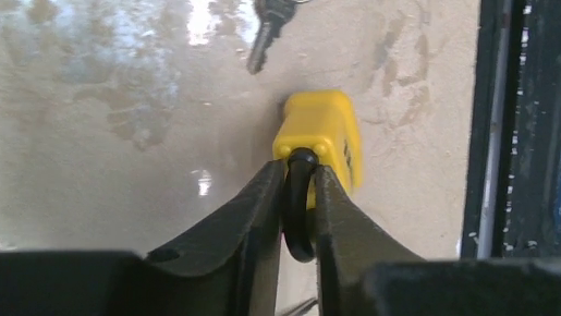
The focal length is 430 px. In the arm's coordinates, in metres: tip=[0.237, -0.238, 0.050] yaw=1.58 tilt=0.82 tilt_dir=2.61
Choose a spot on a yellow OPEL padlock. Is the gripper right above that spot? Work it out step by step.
Yellow OPEL padlock: at (319, 124)
Going straight down, the gripper lands at: (257, 147)
Gap right in the image ≈ 0.009 m
Gap up in the image ≈ 0.016 m
Image right, in the arm's axes = (cos(yaw), sin(yaw)) = (cos(1.58), sin(1.58)) = (-0.009, 1.000)
Image up, in the arm's axes = (-sin(yaw), cos(yaw)) = (-1.000, -0.009)
Move = gap right · image right + gap up · image up = 0.009 · (-0.009, 1.000) + 0.016 · (-1.000, -0.009) = (-0.016, 0.009) m
Goal = tip + move = (0.237, -0.238) + (-0.016, 0.009) = (0.221, -0.229) m
Distance to move = √((-0.016)² + 0.009²) = 0.018 m
Lined up (within 0.02 m)? 0.018 < 0.02, so yes
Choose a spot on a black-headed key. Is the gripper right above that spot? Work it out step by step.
Black-headed key: at (276, 7)
Going straight down, the gripper lands at: (257, 147)
Gap right in the image ≈ 0.009 m
Gap up in the image ≈ 0.059 m
Image right, in the arm's axes = (cos(yaw), sin(yaw)) = (cos(1.58), sin(1.58)) = (-0.009, 1.000)
Image up, in the arm's axes = (-sin(yaw), cos(yaw)) = (-1.000, -0.009)
Move = gap right · image right + gap up · image up = 0.009 · (-0.009, 1.000) + 0.059 · (-1.000, -0.009) = (-0.059, 0.008) m
Goal = tip + move = (0.237, -0.238) + (-0.059, 0.008) = (0.178, -0.230) m
Distance to move = √((-0.059)² + 0.008²) = 0.060 m
Lined up (within 0.02 m)? 0.060 ≥ 0.02, so no
